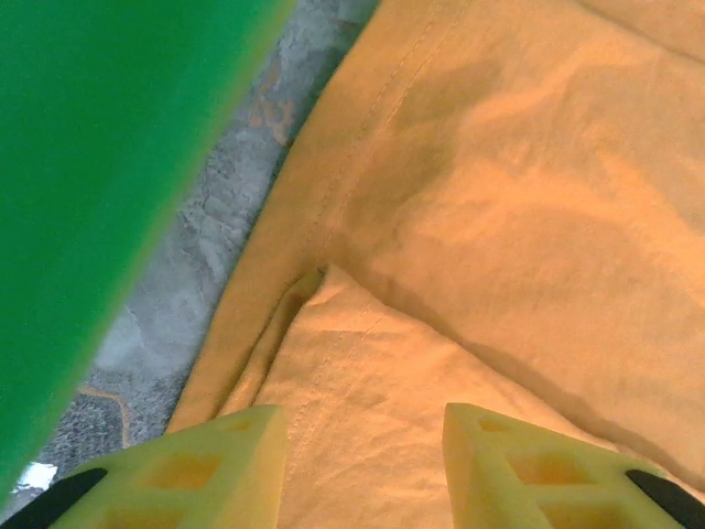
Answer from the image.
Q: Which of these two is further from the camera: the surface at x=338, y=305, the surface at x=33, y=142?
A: the surface at x=338, y=305
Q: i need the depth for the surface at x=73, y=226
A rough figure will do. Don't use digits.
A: one hundred eight millimetres
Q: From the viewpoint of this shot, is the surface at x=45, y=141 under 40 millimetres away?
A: no
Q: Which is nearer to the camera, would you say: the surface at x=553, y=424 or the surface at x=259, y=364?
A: the surface at x=259, y=364
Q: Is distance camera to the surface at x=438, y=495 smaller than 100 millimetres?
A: no
